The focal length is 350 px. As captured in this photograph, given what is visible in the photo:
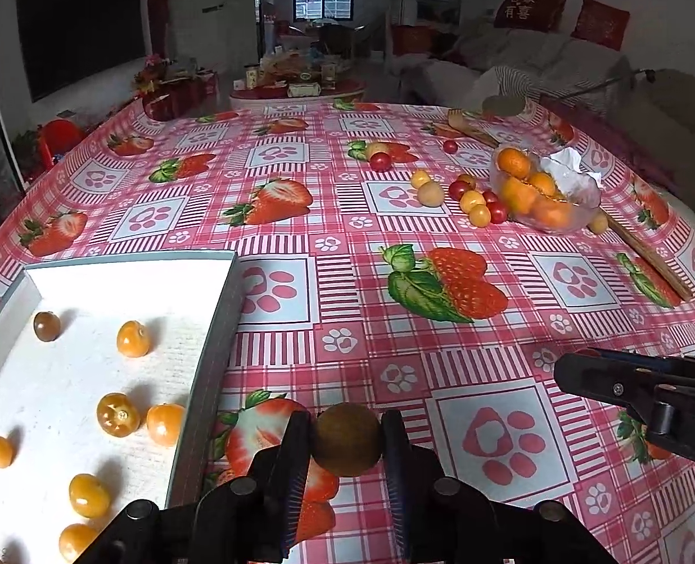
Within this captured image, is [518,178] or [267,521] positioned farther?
[518,178]

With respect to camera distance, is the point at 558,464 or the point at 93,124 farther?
the point at 93,124

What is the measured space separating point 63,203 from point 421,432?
1.486 feet

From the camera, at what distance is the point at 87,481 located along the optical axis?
0.346 feet

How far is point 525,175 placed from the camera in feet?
1.033

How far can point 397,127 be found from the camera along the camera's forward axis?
1.660 feet

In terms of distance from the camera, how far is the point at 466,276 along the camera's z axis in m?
0.247

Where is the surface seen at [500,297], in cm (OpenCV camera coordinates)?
(10.9, 0.9, 23.1)

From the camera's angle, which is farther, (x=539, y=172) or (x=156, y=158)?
(x=156, y=158)

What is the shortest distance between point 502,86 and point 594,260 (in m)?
1.398

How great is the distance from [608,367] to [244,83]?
2.072 metres

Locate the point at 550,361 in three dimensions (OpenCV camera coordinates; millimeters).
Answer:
(130, 47, 190)

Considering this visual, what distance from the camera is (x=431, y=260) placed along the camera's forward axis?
0.847 ft

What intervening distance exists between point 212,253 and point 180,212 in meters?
0.145

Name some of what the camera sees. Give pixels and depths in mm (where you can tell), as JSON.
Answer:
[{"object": "shallow white tray", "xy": [216, 329], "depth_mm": 165}, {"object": "dark television screen", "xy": [79, 31]}, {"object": "large table", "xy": [287, 211], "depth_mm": 302}, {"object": "small brown round fruit", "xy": [346, 444], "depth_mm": 98}]

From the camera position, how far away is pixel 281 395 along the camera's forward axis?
172 mm

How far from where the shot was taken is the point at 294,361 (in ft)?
0.617

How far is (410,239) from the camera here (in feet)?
0.910
